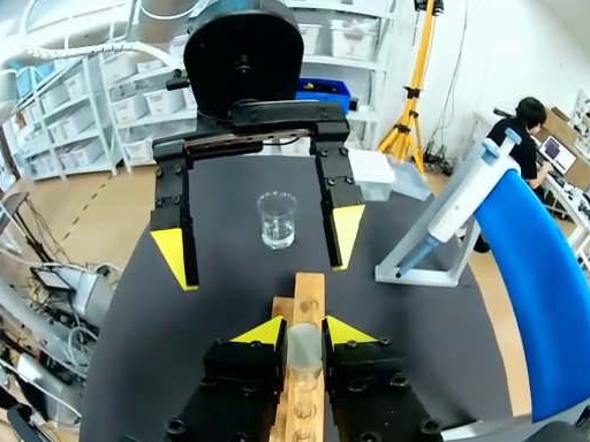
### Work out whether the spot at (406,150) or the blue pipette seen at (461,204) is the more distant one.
That would be the spot at (406,150).

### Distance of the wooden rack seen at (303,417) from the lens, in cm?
Looks like 17.3 centimeters.

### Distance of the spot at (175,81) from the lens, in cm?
Estimated at 16.3 centimeters.

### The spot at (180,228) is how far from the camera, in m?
0.126 meters or so.

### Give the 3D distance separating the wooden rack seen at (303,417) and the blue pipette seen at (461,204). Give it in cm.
I'd say 26.0 centimeters.

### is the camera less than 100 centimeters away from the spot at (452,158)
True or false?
False

